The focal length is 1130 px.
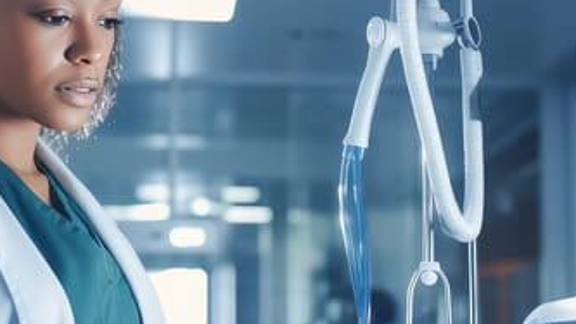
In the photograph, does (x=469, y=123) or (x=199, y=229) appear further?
(x=199, y=229)

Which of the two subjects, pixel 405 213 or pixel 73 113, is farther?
pixel 405 213

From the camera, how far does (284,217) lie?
209 inches

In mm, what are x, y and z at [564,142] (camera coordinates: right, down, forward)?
(1286, -89, 5273)

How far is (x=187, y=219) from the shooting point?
502 cm

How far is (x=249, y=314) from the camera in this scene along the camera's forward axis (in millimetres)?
5246

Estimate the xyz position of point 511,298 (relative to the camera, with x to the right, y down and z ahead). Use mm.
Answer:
(1039, 636, 5295)

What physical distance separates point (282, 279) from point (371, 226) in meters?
0.48

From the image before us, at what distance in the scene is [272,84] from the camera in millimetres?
5364

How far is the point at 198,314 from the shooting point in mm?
5141

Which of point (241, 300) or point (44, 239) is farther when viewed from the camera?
point (241, 300)

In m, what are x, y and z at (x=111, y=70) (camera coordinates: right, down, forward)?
(-0.23, -0.12, 1.44)

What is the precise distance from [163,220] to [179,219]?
0.41 ft

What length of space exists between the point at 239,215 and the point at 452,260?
1028 mm

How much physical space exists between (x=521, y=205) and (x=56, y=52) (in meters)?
4.51

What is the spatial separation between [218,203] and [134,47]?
3.26ft

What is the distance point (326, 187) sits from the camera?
5.34 meters

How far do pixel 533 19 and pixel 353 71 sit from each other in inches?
42.7

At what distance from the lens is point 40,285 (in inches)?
40.3

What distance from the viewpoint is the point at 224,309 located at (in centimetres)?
522

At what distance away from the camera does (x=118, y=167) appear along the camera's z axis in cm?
526
